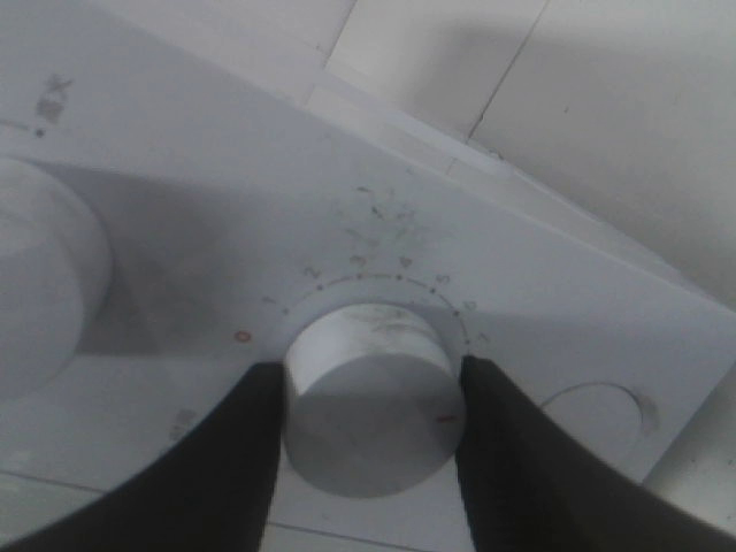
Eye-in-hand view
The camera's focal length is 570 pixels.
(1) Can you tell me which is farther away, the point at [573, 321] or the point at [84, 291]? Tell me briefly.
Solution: Probably the point at [573, 321].
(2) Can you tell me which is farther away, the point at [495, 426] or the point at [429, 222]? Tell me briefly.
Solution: Probably the point at [429, 222].
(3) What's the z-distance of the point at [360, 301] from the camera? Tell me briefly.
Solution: Its depth is about 12 centimeters.
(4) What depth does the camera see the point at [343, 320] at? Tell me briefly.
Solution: The depth is 11 centimeters.
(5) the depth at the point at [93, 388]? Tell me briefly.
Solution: I'd estimate 11 centimeters.
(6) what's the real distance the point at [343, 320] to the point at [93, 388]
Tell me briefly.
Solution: I get 5 centimeters.
